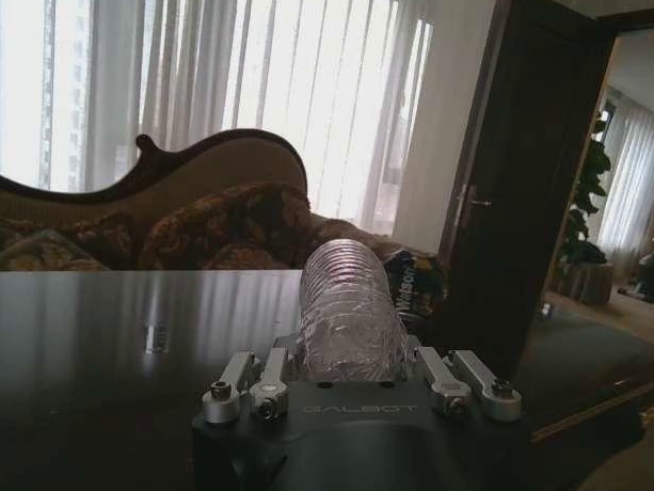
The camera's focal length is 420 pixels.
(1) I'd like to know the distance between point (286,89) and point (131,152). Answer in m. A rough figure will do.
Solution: 1.0
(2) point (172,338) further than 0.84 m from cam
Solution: no
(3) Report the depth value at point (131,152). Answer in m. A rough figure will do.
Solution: 2.2
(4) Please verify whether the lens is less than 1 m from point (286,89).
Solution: no
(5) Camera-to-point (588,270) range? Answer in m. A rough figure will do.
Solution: 3.8
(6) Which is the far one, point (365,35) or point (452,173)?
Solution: point (365,35)
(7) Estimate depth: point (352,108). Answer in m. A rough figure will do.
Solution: 2.9
